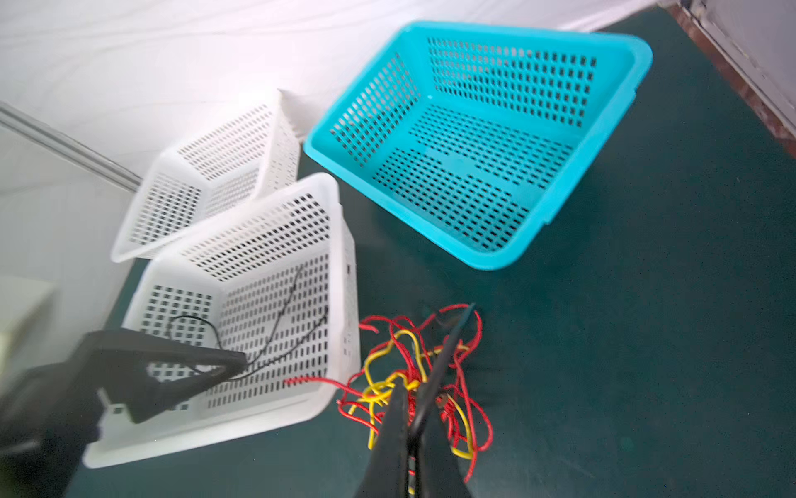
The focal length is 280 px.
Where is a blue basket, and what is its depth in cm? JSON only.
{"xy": [468, 128], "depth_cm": 45.0}
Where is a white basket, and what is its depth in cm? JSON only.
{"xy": [222, 275], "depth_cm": 47.7}
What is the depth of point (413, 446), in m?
0.071
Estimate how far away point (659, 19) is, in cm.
41.3
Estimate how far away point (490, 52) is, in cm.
38.3
